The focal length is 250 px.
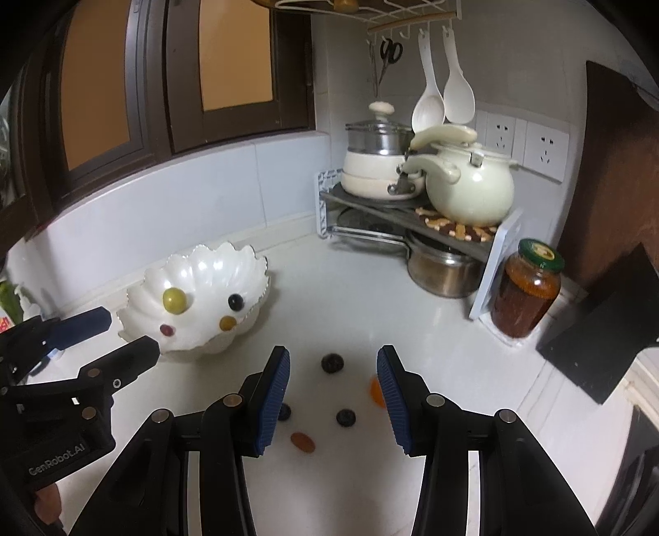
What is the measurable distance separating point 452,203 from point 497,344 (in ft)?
0.759

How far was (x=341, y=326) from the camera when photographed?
38.6 cm

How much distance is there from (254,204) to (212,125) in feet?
0.710

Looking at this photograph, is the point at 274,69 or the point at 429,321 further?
the point at 274,69

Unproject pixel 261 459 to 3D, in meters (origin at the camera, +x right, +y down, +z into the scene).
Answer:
(-0.079, 0.193, 0.222)

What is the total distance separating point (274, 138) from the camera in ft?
1.645

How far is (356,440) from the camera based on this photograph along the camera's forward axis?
24.2 cm

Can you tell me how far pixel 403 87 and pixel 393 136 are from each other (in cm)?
12.8

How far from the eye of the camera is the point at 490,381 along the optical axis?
0.284 metres

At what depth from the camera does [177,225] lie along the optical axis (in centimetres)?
45.0

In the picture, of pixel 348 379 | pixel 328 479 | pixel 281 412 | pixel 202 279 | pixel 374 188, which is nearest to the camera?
pixel 328 479

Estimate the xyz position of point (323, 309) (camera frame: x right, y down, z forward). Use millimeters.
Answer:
(-17, 43, 418)

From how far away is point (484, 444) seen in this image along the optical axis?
2.39 inches

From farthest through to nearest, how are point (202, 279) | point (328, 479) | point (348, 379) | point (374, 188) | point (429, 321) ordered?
point (202, 279), point (374, 188), point (429, 321), point (348, 379), point (328, 479)

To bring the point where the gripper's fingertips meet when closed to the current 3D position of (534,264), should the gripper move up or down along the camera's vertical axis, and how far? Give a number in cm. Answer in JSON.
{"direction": "up", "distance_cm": 6.3}

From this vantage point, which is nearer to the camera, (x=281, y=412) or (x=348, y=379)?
(x=281, y=412)

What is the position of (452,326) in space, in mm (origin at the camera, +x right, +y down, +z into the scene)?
(192, 69, 373)

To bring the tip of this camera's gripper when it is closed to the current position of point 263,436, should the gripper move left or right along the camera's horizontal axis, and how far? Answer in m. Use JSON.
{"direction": "left", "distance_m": 0.024}

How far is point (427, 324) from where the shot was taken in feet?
1.252

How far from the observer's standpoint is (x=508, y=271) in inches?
12.30

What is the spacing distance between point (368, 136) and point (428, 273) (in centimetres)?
27.0

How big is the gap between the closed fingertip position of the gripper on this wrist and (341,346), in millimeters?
232

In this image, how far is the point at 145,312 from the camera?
0.371 metres

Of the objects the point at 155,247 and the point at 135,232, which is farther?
the point at 155,247

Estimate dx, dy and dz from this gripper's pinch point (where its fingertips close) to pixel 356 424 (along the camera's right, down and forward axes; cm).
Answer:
(2.5, 12.5, 12.8)

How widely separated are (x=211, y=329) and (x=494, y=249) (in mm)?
434

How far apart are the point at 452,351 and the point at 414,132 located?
1.218ft
